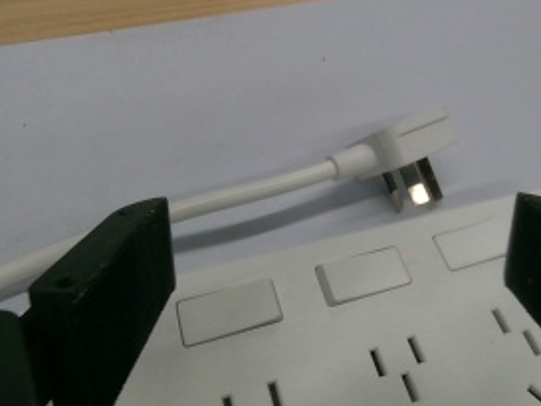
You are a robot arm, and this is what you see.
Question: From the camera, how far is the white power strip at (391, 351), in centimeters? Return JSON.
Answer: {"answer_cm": 12.7}

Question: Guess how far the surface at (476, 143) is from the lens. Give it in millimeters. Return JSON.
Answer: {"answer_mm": 205}

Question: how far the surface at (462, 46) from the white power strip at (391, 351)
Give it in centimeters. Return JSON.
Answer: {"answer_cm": 19.5}

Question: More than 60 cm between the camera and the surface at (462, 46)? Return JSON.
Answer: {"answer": false}

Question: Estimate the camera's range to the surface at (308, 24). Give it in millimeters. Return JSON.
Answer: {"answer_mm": 242}

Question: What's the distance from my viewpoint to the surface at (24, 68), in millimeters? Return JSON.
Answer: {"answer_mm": 209}

